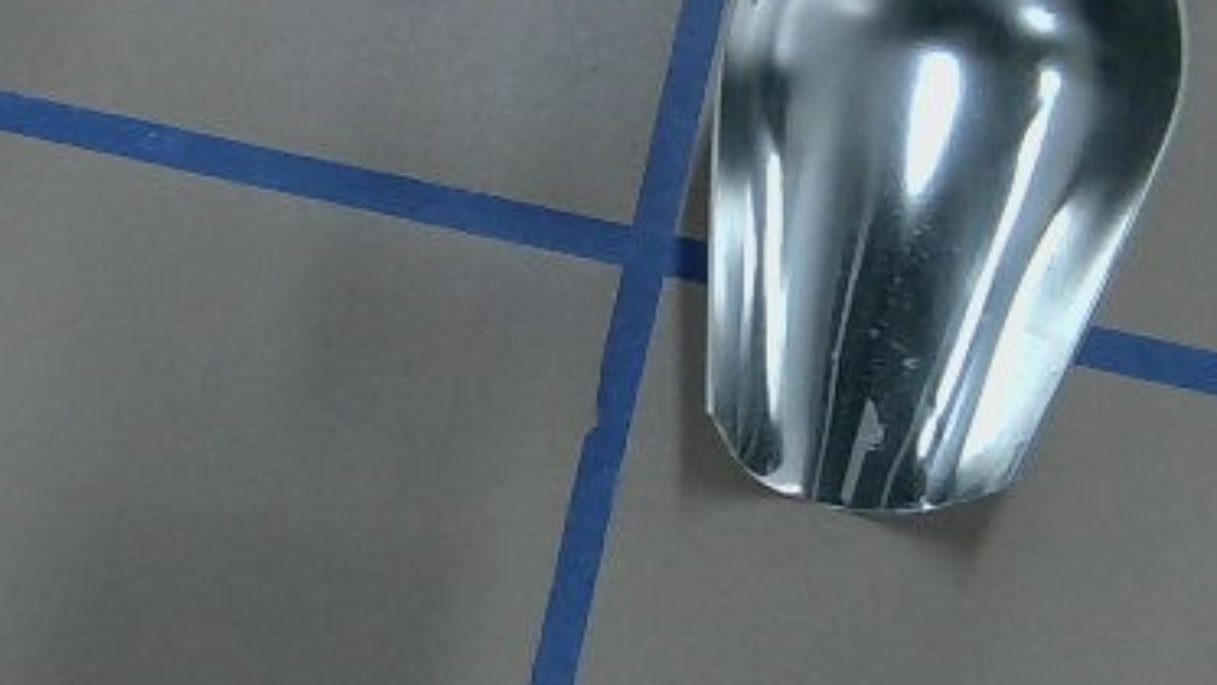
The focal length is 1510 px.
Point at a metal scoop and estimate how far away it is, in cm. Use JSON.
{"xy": [951, 30], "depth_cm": 31.6}
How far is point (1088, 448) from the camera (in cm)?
34.3
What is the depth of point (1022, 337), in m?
0.32
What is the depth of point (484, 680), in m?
0.34
